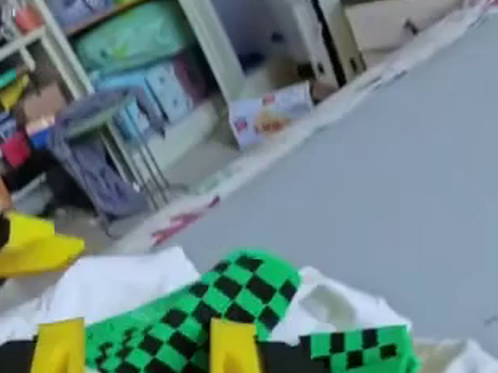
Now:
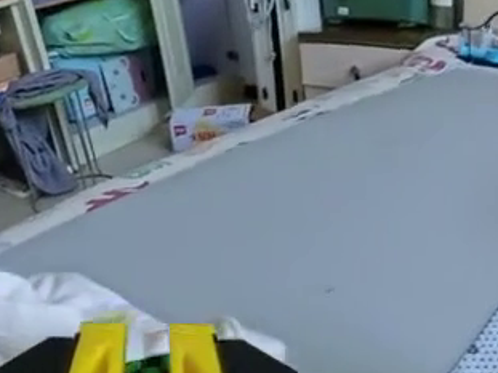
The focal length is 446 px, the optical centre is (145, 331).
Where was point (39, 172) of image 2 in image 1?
[105, 196]
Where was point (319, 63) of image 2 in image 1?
[370, 24]
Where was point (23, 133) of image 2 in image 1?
[81, 161]
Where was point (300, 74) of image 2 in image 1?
[353, 41]
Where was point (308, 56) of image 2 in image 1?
[357, 20]
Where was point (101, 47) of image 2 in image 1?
[141, 58]
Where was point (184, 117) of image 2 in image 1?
[243, 110]
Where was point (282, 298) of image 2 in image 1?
[423, 329]
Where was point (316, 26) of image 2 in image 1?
out of view
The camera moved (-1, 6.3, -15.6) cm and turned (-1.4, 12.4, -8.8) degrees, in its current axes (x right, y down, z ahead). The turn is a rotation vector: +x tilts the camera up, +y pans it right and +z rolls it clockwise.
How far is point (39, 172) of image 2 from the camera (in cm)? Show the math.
Match in image 1: (105, 196)
Lens distortion: too large to triangulate
Depth ~ 278.4 cm
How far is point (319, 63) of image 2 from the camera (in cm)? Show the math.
Match in image 1: (370, 24)
Lens distortion: too large to triangulate
Depth ~ 224.3 cm
